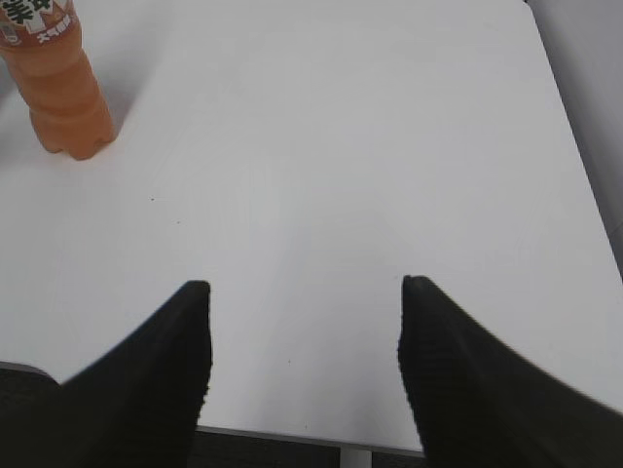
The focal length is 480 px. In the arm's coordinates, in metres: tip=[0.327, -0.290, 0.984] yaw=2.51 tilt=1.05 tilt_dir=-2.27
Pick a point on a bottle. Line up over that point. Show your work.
Bottle: pixel (42, 51)
Going straight down, the gripper lands at: (262, 461)
Error right in the image ≈ -0.168 m
Error up in the image ≈ 0.243 m
Image right, in the arm's axes = (cos(yaw), sin(yaw)) = (cos(2.51), sin(2.51)) = (-0.807, 0.590)
Image up, in the arm's axes = (-sin(yaw), cos(yaw)) = (-0.590, -0.807)
Move = error right × image right + error up × image up = -0.168 × (-0.807, 0.590) + 0.243 × (-0.590, -0.807) = (-0.008, -0.295) m
New position = tip + move = (0.327, -0.290) + (-0.008, -0.295) = (0.319, -0.585) m
Length of the move = √((-0.008)² + (-0.295)²) = 0.295 m
Lined up already (within 0.02 m)? 0.295 ≥ 0.02, so no
